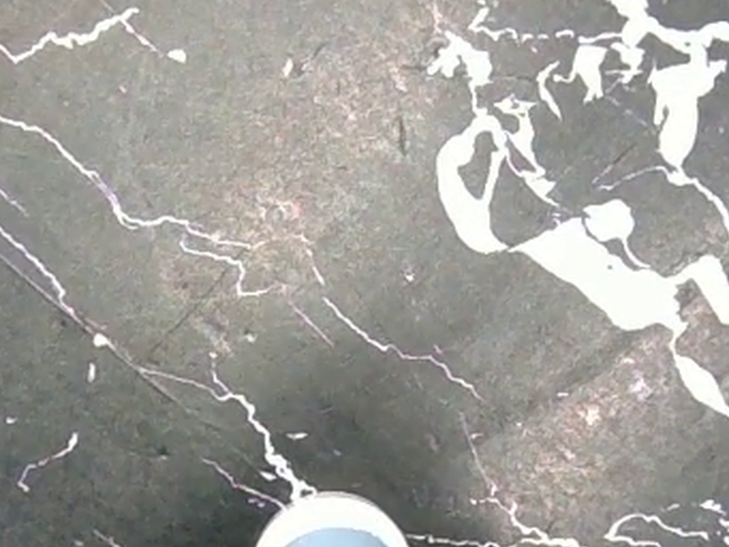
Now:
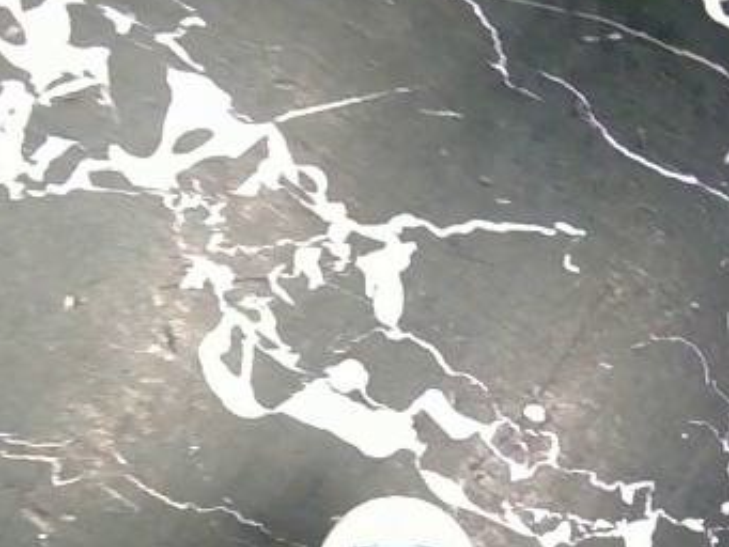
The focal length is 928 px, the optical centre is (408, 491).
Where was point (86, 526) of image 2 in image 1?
[265, 352]
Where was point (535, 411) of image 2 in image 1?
out of view
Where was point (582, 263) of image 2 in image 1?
out of view
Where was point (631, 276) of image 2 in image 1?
out of view
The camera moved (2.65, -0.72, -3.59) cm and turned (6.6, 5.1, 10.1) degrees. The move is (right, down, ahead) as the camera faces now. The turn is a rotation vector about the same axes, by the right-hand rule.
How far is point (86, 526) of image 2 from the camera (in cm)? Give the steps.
Match in image 1: (265, 352)
Lens distortion: small
With the camera's turn undone = (265, 352) rotated by (-6.6, -5.1, -10.1) degrees = (168, 493)
Shift in x = 168 - 86 = 82 px
Pixels from centre = 168 - 408 = -240 px
Depth = (focal length × move right - pixels from centre × move ahead) / shift = (928 × 2.65 - (-240) × (-3.59)) / 82 = (2459.2 - 861.6) / 82 = 1597.6 / 82 = 19.5 cm
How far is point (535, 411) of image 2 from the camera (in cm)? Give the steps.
Match in image 1: out of view, so can't triangulate
Estimated depth ≈ 21.1 cm
